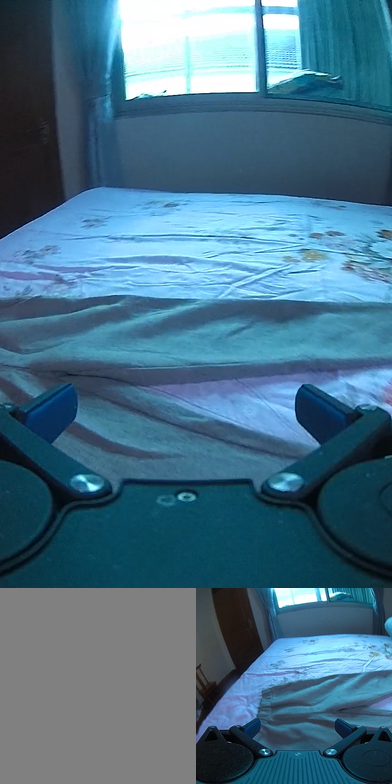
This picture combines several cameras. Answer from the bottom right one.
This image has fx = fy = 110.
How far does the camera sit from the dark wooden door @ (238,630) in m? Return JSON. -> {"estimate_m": 1.802}
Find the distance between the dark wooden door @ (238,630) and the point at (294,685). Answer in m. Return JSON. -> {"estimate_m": 2.020}
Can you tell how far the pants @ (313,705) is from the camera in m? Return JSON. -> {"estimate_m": 0.381}
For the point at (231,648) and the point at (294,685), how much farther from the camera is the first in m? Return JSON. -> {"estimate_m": 1.575}
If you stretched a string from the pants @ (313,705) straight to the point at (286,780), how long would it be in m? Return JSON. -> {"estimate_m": 0.351}
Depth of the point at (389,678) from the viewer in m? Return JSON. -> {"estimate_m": 0.405}
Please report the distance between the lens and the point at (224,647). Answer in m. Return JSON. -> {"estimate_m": 2.022}
